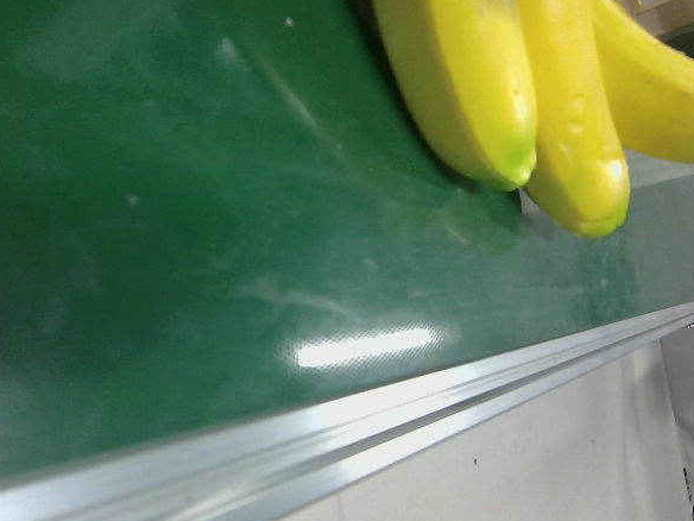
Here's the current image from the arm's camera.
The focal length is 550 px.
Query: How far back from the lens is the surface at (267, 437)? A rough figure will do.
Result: 4 in
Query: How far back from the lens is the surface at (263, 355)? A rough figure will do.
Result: 4 in
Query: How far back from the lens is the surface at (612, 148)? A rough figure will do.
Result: 8 in
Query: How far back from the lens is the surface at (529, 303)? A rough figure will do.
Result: 9 in
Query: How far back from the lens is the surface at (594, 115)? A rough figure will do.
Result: 7 in
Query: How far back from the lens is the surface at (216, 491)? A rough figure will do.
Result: 4 in
